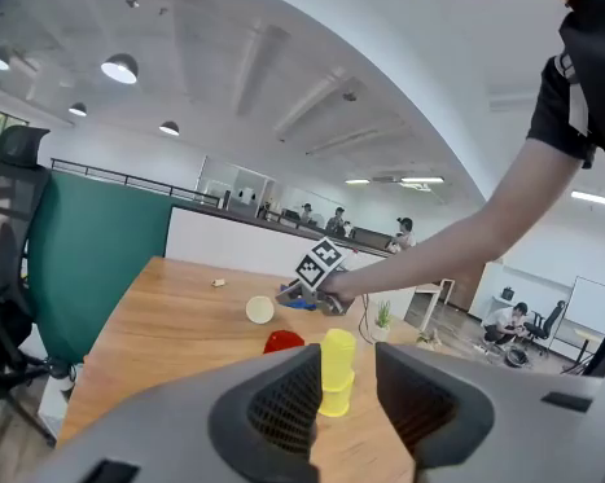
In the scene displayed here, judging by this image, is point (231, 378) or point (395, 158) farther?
point (395, 158)

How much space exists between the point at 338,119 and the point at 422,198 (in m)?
3.091

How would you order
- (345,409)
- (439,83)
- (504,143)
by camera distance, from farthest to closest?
(504,143) > (439,83) > (345,409)

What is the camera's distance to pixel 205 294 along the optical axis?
579 millimetres

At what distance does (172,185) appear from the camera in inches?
194.27

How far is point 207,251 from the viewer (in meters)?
0.810

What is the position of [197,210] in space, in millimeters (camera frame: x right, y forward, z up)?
(-419, 764, 124)

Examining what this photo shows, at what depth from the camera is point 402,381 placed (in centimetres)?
7.3

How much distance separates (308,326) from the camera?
1.832ft

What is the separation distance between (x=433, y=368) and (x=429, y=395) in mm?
12

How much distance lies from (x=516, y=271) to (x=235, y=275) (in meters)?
5.010

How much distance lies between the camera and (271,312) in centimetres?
51.9

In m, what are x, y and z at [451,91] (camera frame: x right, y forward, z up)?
(1.348, 1.284, 1.525)

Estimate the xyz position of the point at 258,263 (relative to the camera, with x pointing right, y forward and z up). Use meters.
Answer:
(-0.203, 0.905, -0.099)

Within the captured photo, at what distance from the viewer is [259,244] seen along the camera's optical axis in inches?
34.94

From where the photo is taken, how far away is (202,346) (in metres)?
0.368

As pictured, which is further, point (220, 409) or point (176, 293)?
point (176, 293)

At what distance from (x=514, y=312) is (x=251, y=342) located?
14.055ft

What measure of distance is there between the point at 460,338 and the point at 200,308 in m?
3.656

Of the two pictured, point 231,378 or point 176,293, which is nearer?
point 231,378

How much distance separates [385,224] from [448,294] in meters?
2.614

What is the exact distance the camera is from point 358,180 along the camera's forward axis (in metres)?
5.420

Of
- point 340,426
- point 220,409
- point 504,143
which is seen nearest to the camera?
point 220,409
